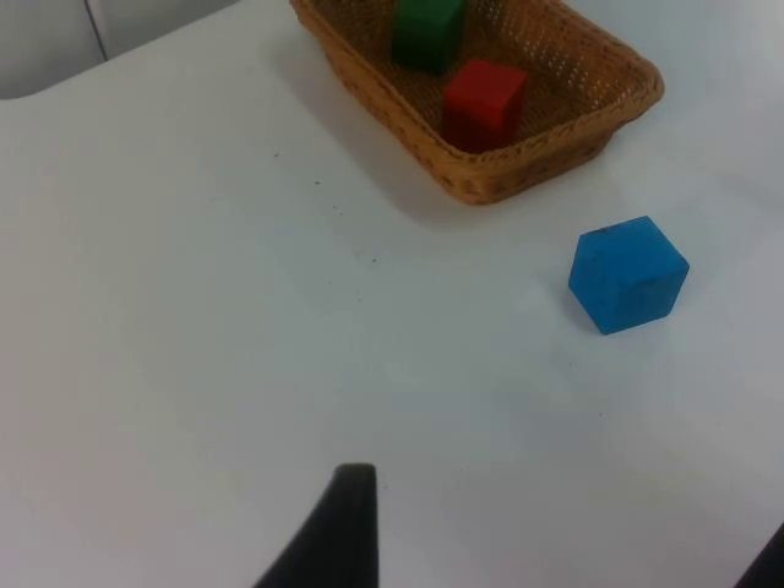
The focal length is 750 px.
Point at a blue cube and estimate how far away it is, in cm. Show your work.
Position in the image: (630, 272)
Endpoints: (573, 291), (682, 256)
Size in the image = sqrt((682 - 573)^2 + (291 - 256)^2) = 114 px
Real size ≈ 7.2 cm
Distance from the camera = focal length * real size / size in the image = 750 * 7.2 / 114 = 47.4 cm
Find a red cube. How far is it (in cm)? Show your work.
Position in the image: (485, 94)
Endpoints: (443, 100), (522, 113)
Size in the image = sqrt((522 - 443)^2 + (113 - 100)^2) = 80 px
Real size ≈ 6.5 cm
Distance from the camera = focal length * real size / size in the image = 750 * 6.5 / 80 = 60.9 cm
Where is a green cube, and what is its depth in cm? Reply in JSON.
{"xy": [429, 25], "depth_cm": 62.7}
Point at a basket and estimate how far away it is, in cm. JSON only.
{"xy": [592, 85], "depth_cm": 61.7}
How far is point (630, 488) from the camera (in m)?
0.426
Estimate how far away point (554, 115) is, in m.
0.626
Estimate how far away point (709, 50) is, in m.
0.704
